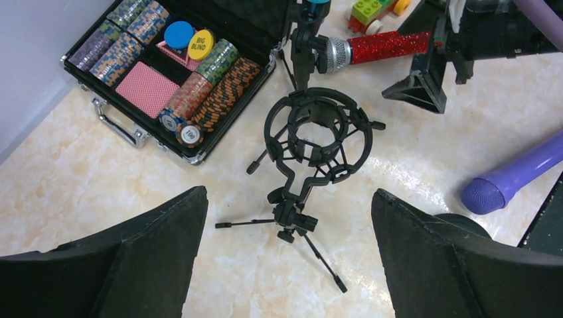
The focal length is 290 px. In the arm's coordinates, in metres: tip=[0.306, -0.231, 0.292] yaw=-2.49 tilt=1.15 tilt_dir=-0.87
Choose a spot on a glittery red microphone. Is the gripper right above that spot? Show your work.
Glittery red microphone: pixel (366, 49)
Where the gripper would land: (297, 211)
Gap right in the picture ≈ 0.095 m
Gap up in the picture ≈ 0.250 m
Picture right, in the arm's axes = (cos(yaw), sin(yaw)) = (cos(-2.49), sin(-2.49)) = (-0.795, -0.606)
Picture up, in the arm's axes = (-sin(yaw), cos(yaw)) = (0.606, -0.795)
Move = gap right · picture right + gap up · picture up = 0.095 · (-0.795, -0.606) + 0.250 · (0.606, -0.795) = (0.076, -0.256) m
New position = tip + move = (0.306, -0.231) + (0.076, -0.256) = (0.382, -0.487) m
Distance to move = √(0.076² + (-0.256)²) = 0.267 m
Lined up (within 0.02 m)? 0.267 ≥ 0.02, so no
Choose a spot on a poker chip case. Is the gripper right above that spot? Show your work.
Poker chip case: pixel (249, 26)
Where the gripper would land: (297, 211)
Gap right in the picture ≈ -0.081 m
Gap up in the picture ≈ 0.297 m
Picture right, in the arm's axes = (cos(yaw), sin(yaw)) = (cos(-2.49), sin(-2.49)) = (-0.795, -0.606)
Picture up, in the arm's axes = (-sin(yaw), cos(yaw)) = (0.606, -0.795)
Move = gap right · picture right + gap up · picture up = -0.081 · (-0.795, -0.606) + 0.297 · (0.606, -0.795) = (0.244, -0.187) m
New position = tip + move = (0.306, -0.231) + (0.244, -0.187) = (0.550, -0.418) m
Distance to move = √(0.244² + (-0.187)²) = 0.307 m
Lined up (within 0.02 m)? 0.307 ≥ 0.02, so no
